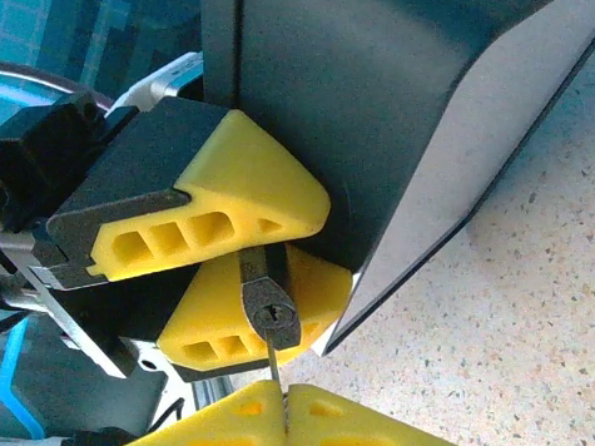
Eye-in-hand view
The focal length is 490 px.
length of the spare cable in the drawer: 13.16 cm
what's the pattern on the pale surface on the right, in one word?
speckled
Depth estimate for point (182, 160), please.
12.5 cm or so.
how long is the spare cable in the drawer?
13.16 cm
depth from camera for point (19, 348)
Approximately 70.0 cm.
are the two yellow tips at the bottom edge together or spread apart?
they're together, closed at the middle.
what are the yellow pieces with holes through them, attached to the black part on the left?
robot gripper fingers
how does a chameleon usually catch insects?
it shoots out its long sticky tongue to grab them.
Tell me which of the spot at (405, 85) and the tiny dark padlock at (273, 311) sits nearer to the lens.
The spot at (405, 85), I think.
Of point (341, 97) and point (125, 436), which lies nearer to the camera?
Point (341, 97).
